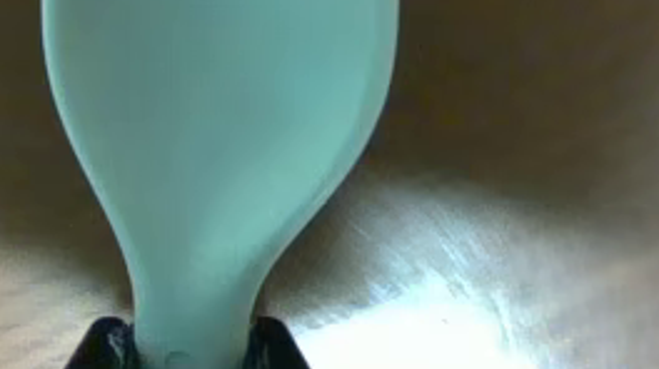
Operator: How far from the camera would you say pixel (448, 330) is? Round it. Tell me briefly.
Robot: Somewhere near 11cm.
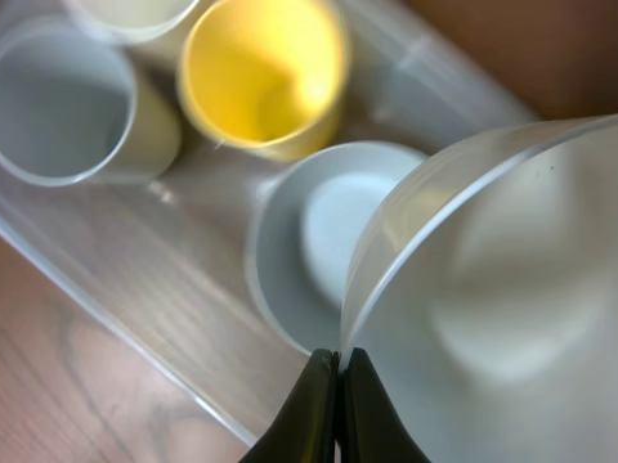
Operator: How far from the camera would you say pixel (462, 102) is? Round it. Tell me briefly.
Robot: Somewhere near 27cm.
